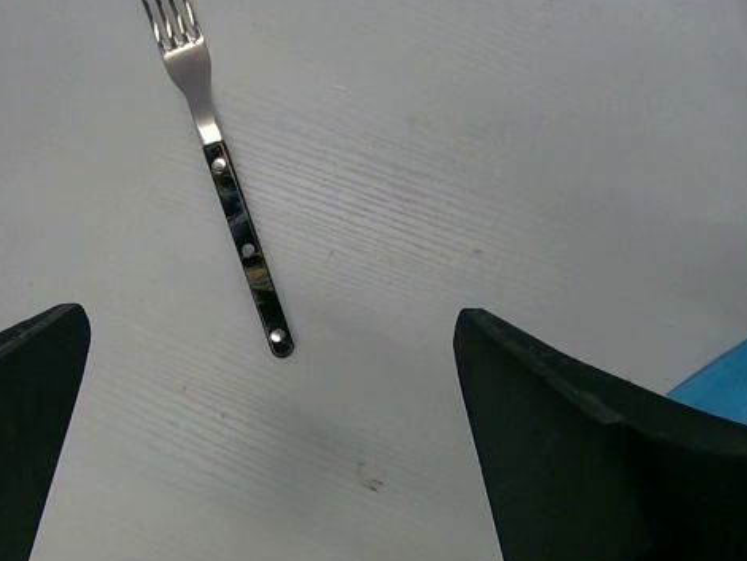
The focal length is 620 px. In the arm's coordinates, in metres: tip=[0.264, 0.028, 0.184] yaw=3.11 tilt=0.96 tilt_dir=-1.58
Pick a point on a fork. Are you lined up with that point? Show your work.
Fork: at (178, 30)
Spot straight below the gripper: (295, 307)
Error right in the image ≈ -0.063 m
Error up in the image ≈ 0.147 m
Image right, in the arm's axes = (cos(yaw), sin(yaw)) = (cos(3.11), sin(3.11)) = (-1.000, 0.032)
Image up, in the arm's axes = (-sin(yaw), cos(yaw)) = (-0.032, -1.000)
Move = error right · image right + error up · image up = -0.063 · (-1.000, 0.032) + 0.147 · (-0.032, -1.000) = (0.058, -0.149) m
New position = tip + move = (0.264, 0.028) + (0.058, -0.149) = (0.322, -0.121) m
Distance to move = √(0.058² + (-0.149)²) = 0.160 m
Lined up (within 0.02 m)? 0.160 ≥ 0.02, so no
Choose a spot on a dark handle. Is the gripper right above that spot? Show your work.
Dark handle: at (221, 166)
Spot straight below the gripper: (295, 307)
Error right in the image ≈ -0.037 m
Error up in the image ≈ 0.072 m
Image right, in the arm's axes = (cos(yaw), sin(yaw)) = (cos(3.11), sin(3.11)) = (-1.000, 0.032)
Image up, in the arm's axes = (-sin(yaw), cos(yaw)) = (-0.032, -1.000)
Move = error right · image right + error up · image up = -0.037 · (-1.000, 0.032) + 0.072 · (-0.032, -1.000) = (0.035, -0.073) m
New position = tip + move = (0.264, 0.028) + (0.035, -0.073) = (0.299, -0.045) m
Distance to move = √(0.035² + (-0.073)²) = 0.081 m
Lined up (within 0.02 m)? 0.081 ≥ 0.02, so no
